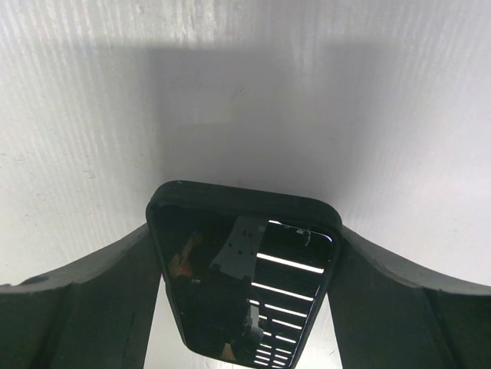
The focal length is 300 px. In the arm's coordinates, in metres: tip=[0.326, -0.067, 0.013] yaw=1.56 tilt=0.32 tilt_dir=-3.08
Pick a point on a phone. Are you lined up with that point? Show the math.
Phone: at (245, 284)
Where the gripper would land: (243, 223)
Gap right in the image ≈ 0.002 m
Gap up in the image ≈ -0.017 m
Image right, in the arm's axes = (cos(yaw), sin(yaw)) = (cos(1.56), sin(1.56)) = (0.011, 1.000)
Image up, in the arm's axes = (-sin(yaw), cos(yaw)) = (-1.000, 0.011)
Move = gap right × image right + gap up × image up = 0.002 × (0.011, 1.000) + (-0.017) × (-1.000, 0.011) = (0.017, 0.002) m
New position = tip + move = (0.326, -0.067) + (0.017, 0.002) = (0.343, -0.065) m
Distance to move = √(0.017² + 0.002²) = 0.017 m
Lined up (within 0.02 m)? 0.017 < 0.02, so yes
